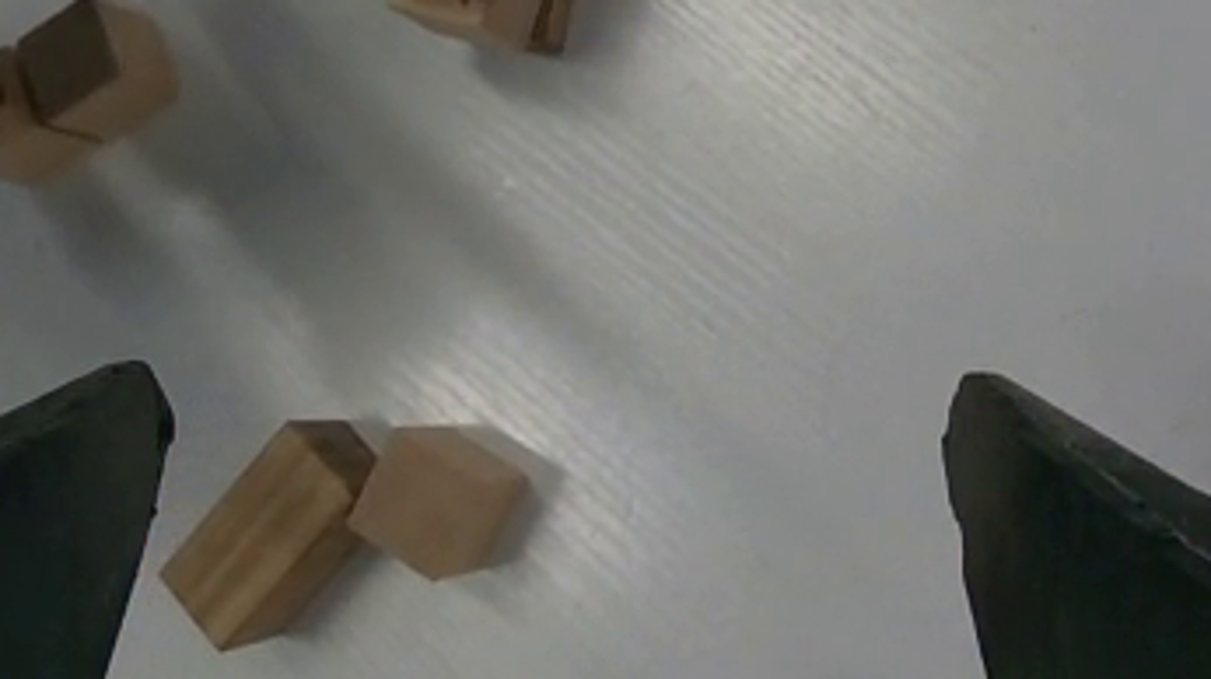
1. Which way should the plain wood block near column 271, row 537 slide to reach the nearer side edge of the photo, left or right?
left
2. After a left-right mirror of this image, would the plain wood block near column 271, row 537 sit in the left or right half?
right
